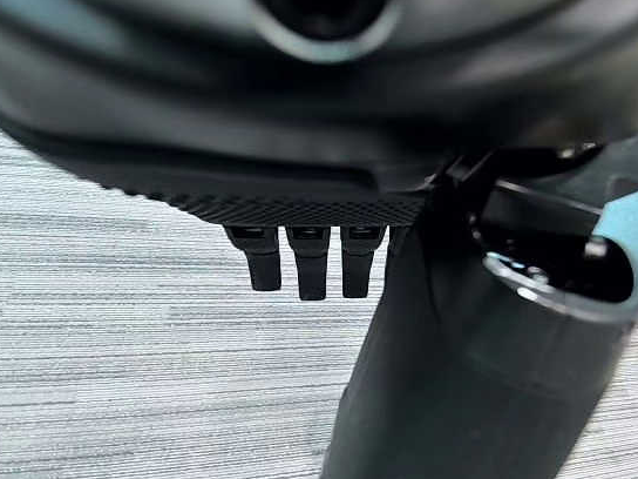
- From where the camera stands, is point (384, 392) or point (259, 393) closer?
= point (384, 392)
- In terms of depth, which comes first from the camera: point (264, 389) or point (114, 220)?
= point (264, 389)
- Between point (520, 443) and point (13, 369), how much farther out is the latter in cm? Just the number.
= 45.6
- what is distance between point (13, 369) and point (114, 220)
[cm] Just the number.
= 25.8
